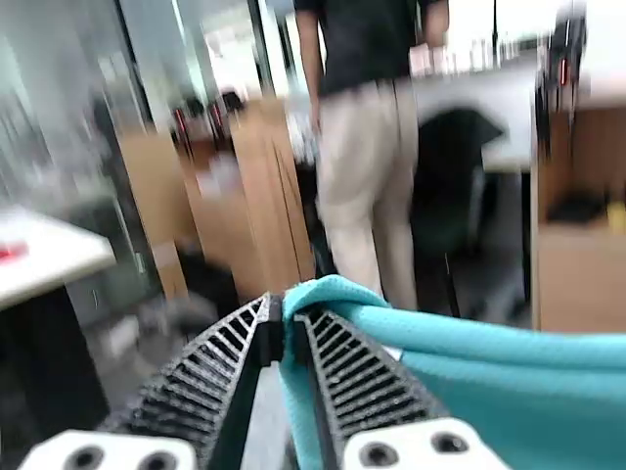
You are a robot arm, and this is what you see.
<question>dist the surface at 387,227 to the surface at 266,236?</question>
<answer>55.6 cm</answer>
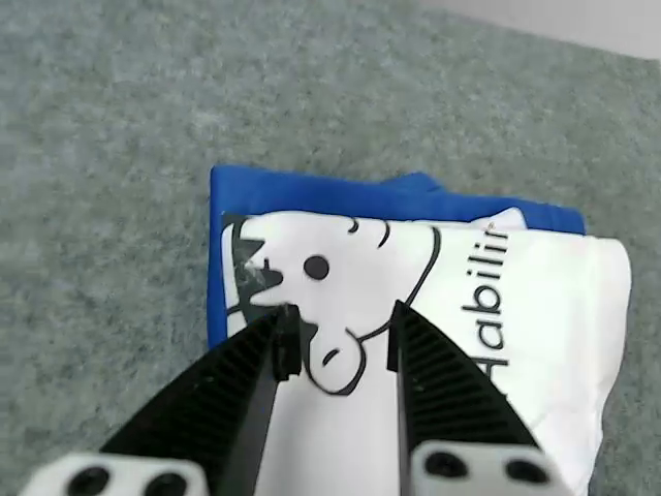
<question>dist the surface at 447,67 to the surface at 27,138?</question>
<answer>24.8 cm</answer>
